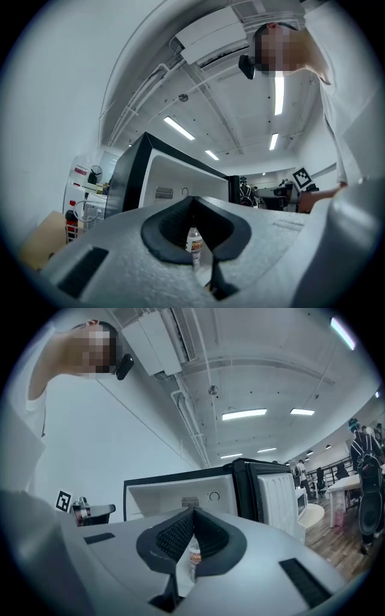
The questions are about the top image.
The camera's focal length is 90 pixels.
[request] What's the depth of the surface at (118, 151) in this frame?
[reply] 4.34m
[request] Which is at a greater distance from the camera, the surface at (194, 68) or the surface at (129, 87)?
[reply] The surface at (129, 87)
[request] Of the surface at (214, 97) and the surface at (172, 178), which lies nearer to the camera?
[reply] The surface at (172, 178)
